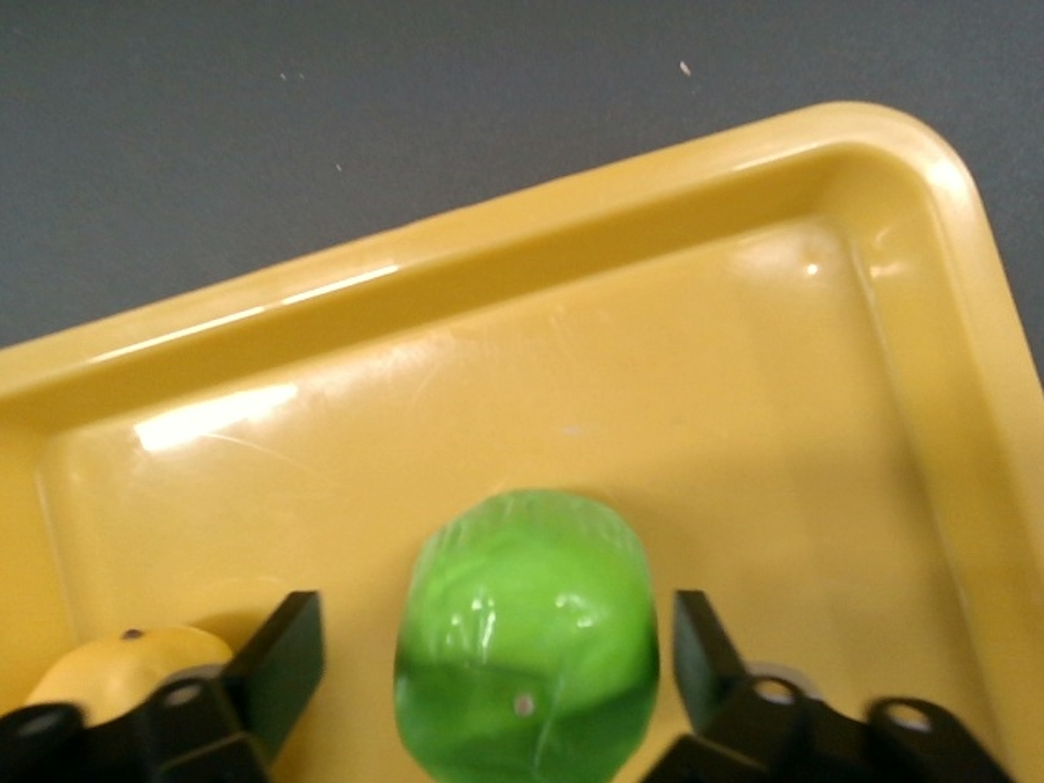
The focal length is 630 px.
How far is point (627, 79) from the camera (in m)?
0.21
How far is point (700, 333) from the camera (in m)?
0.20
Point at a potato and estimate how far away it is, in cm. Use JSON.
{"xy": [115, 663], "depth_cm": 16.1}
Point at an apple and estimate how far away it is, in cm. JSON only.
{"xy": [527, 637], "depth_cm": 13.0}
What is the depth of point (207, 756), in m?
0.09
